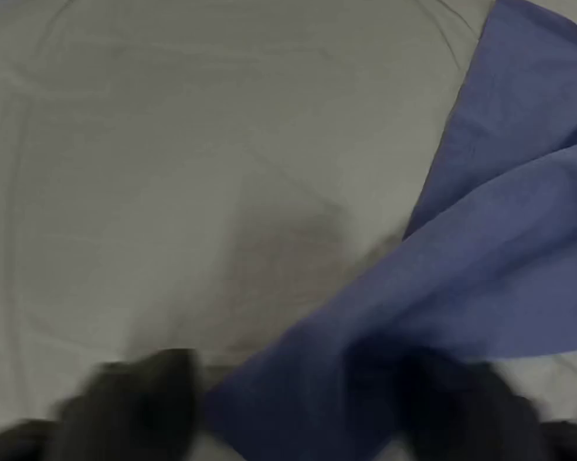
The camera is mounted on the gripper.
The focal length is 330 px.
the depth at the point at (x=375, y=178)?
[A] 0.26 m
[B] 0.71 m
[C] 0.43 m
[D] 0.16 m
Answer: D
Compute the depth of the point at (x=375, y=259) in camera coordinates.
[A] 0.06 m
[B] 0.14 m
[C] 0.03 m
Answer: B
Which has the larger depth value, the point at (x=52, y=67) or the point at (x=55, y=334)?
[A] the point at (x=52, y=67)
[B] the point at (x=55, y=334)
Answer: A
What depth does the camera see the point at (x=268, y=245) at?
[A] 0.14 m
[B] 0.10 m
[C] 0.06 m
[D] 0.21 m
Answer: A
which is deeper the point at (x=334, y=24) or the point at (x=236, y=213)
[A] the point at (x=334, y=24)
[B] the point at (x=236, y=213)
Answer: A
Using depth, how far is the point at (x=52, y=67) from the point at (x=375, y=259)?
[A] 1.31 m
[B] 0.30 m
[C] 0.63 m
[D] 0.15 m
Answer: B
